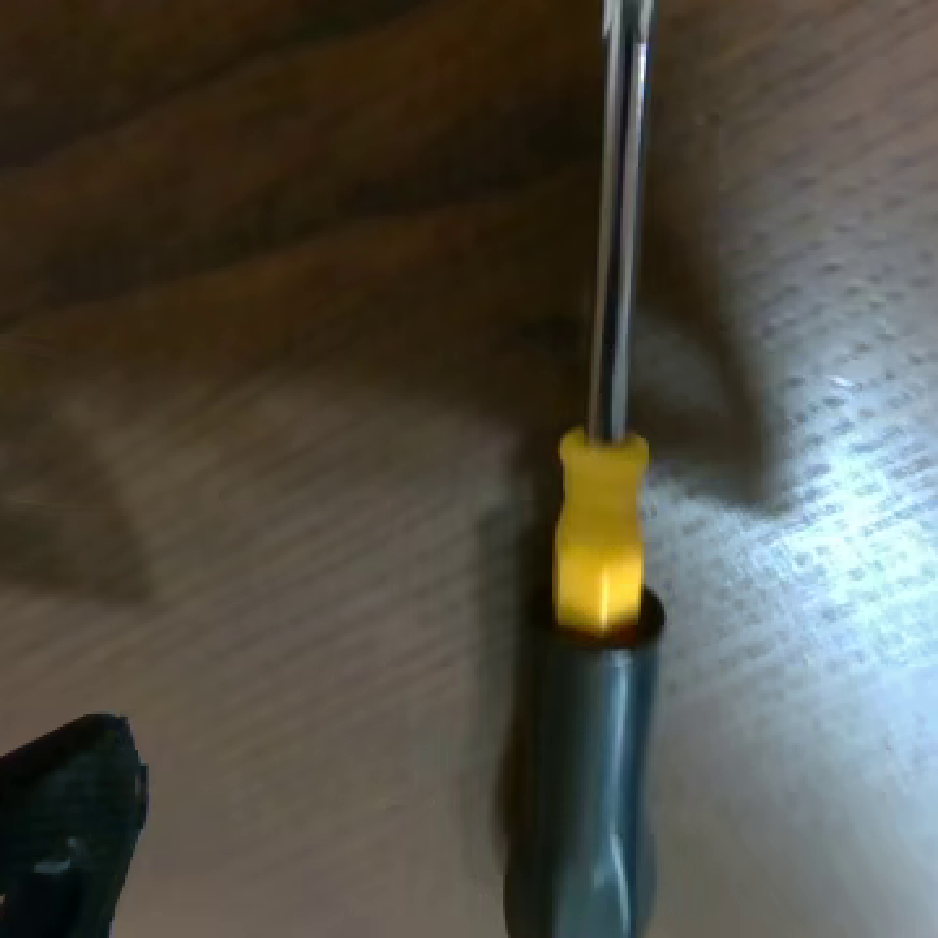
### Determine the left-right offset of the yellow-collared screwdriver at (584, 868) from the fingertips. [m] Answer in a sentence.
Taken left-right from the claw, the yellow-collared screwdriver at (584, 868) is located 0.005 m to the right.

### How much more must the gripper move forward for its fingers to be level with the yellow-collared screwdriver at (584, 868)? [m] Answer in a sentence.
The gripper's remaining advance to be level with the yellow-collared screwdriver at (584, 868) is 0.010 m.

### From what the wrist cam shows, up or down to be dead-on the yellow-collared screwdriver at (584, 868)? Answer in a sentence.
In the wrist camera frame, the gripper points at the yellow-collared screwdriver at (584, 868) by going down.

